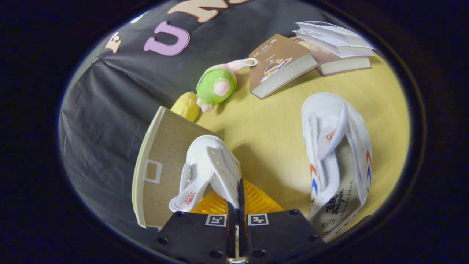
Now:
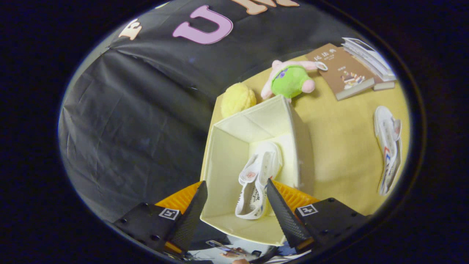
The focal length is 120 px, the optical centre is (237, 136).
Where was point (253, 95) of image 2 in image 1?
[191, 103]
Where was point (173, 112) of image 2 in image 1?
[145, 119]
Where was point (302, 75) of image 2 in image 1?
[216, 78]
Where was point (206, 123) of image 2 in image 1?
hidden
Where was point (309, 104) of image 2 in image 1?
[233, 108]
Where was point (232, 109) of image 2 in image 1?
hidden
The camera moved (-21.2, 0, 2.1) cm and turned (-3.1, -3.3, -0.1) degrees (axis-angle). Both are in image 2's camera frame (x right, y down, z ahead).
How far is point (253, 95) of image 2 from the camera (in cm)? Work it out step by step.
Same point in image 1: (191, 103)
Lens distortion: too large to triangulate
Estimated depth ≈ 41.5 cm
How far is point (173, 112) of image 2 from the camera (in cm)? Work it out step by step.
Same point in image 1: (145, 119)
Lens distortion: too large to triangulate
Estimated depth ≈ 71.6 cm
